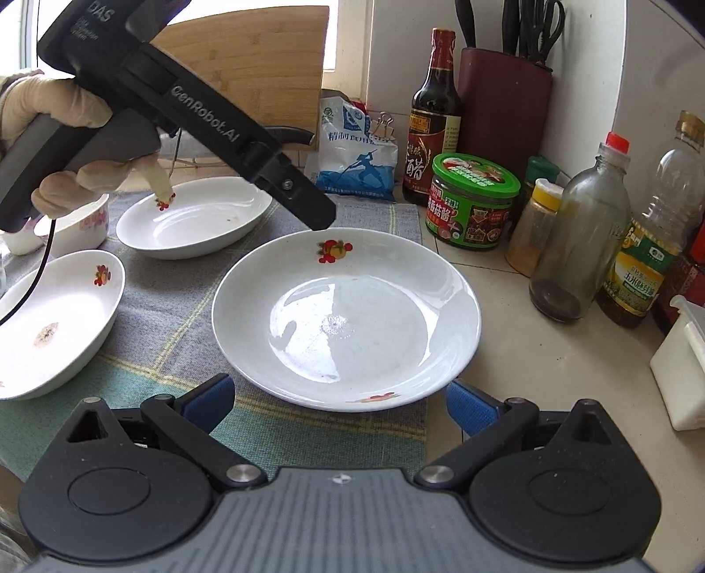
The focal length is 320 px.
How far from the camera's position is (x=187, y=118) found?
101mm

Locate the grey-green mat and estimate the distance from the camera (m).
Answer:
(176, 317), 0.240 m

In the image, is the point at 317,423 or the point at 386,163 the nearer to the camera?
the point at 317,423

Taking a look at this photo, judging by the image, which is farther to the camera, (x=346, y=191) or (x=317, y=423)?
(x=346, y=191)

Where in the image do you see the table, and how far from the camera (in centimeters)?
[541,375], 20.9 centimeters

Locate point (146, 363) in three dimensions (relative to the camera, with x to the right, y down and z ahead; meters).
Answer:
(-0.140, 0.045, 0.203)

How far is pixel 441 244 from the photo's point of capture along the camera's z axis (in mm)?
343

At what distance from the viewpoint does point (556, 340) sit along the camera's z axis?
238 millimetres

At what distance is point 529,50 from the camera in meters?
0.26

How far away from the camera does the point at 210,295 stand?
0.26 m

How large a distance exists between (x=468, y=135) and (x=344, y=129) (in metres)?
0.17

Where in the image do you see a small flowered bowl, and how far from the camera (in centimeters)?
(84, 222), 26.8 centimeters

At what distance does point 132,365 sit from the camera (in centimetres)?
20.0

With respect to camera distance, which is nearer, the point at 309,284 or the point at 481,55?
the point at 309,284

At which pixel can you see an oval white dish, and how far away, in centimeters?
[194,218], 35.9 centimeters

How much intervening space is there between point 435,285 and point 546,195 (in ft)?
0.52

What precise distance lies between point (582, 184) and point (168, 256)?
0.37m

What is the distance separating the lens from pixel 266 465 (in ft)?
0.52

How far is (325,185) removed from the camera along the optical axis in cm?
42.0

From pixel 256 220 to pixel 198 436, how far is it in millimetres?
266

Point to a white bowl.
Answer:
[53, 321]

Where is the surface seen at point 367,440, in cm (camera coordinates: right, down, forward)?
(1.5, 7.8, 17.3)
